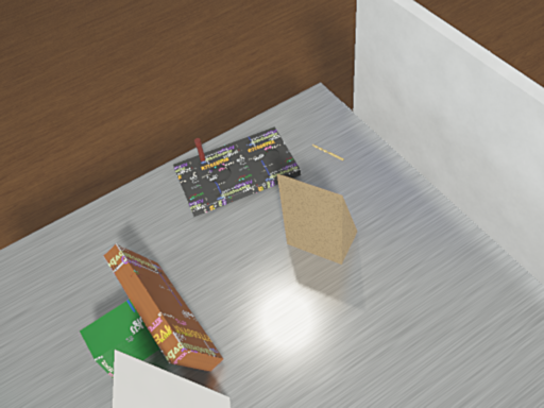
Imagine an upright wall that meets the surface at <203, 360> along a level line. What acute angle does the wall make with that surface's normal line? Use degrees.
90
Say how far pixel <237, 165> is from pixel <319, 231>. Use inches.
7.7
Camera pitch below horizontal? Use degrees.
54
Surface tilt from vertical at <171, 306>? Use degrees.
22
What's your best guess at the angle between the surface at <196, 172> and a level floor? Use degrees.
0
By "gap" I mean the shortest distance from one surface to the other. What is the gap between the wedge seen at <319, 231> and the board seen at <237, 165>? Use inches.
2.5
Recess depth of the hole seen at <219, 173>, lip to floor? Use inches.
0.3
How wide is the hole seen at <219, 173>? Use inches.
1.3
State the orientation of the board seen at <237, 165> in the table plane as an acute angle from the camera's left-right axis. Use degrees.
23
